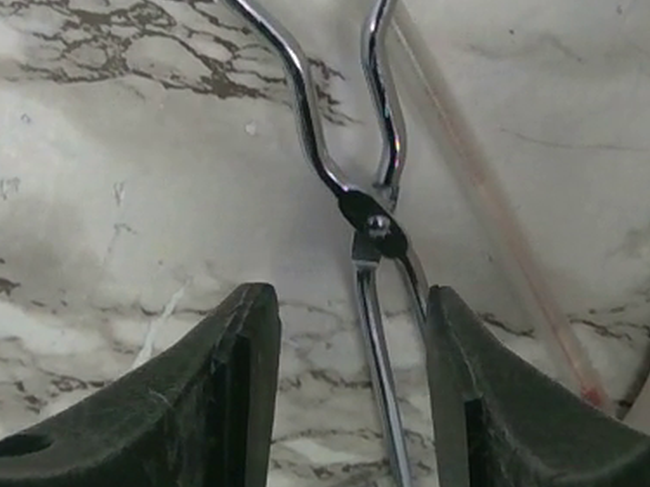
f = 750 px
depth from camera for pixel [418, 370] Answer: 18.0 centimeters
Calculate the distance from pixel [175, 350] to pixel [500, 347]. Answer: 4.6 centimeters
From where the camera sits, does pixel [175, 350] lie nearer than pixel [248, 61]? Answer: yes
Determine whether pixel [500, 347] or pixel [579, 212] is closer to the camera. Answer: pixel [500, 347]
